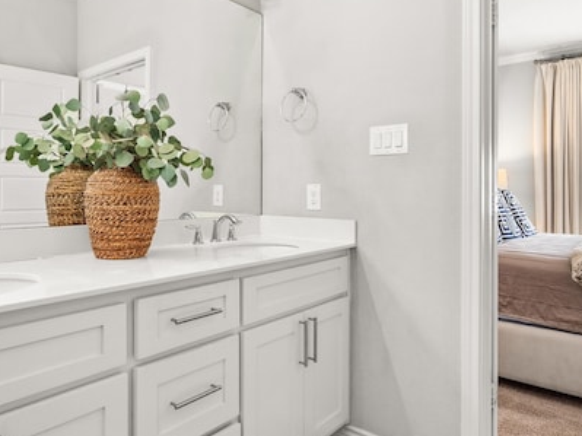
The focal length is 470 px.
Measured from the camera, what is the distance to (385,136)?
1750 millimetres

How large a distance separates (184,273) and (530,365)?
2010 mm

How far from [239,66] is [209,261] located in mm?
1062

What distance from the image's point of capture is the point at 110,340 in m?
1.05

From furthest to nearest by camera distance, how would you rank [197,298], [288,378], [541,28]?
1. [541,28]
2. [288,378]
3. [197,298]

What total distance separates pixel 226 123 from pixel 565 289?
71.2 inches

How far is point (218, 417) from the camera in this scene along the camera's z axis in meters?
1.31

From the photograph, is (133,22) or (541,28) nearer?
(133,22)

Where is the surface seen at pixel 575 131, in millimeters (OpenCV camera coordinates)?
(2788, -854, 4685)

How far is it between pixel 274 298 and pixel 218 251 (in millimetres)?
332

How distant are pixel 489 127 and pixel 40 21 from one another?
1.49 metres

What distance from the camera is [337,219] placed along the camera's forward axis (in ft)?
6.27

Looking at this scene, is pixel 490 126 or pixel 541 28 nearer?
pixel 490 126

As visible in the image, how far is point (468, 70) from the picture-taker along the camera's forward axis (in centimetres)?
153

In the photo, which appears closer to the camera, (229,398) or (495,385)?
(229,398)

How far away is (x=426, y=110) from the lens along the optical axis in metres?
1.66

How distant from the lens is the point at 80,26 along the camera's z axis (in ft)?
5.04

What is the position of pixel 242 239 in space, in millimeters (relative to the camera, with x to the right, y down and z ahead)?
(-209, 91, 2029)

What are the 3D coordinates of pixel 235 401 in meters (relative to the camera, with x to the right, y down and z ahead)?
(-0.16, 0.52, 1.36)

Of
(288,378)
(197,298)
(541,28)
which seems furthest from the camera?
(541,28)

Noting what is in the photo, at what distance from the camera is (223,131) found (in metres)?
2.04

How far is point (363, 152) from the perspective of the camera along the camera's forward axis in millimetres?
1822

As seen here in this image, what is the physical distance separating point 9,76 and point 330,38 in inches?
46.2
